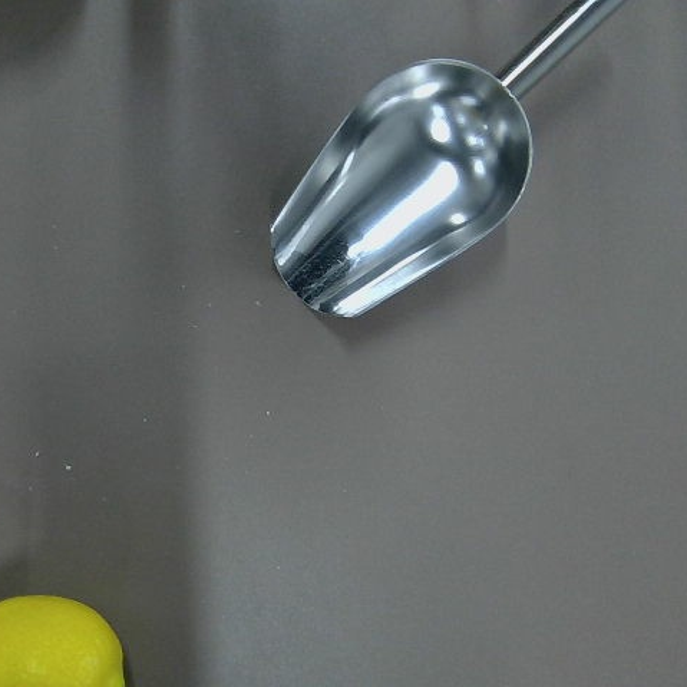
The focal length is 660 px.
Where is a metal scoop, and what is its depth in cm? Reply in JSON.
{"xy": [406, 184], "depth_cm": 35.8}
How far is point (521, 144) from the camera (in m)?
0.34
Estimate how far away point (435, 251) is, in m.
0.35
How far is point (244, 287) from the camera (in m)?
0.38
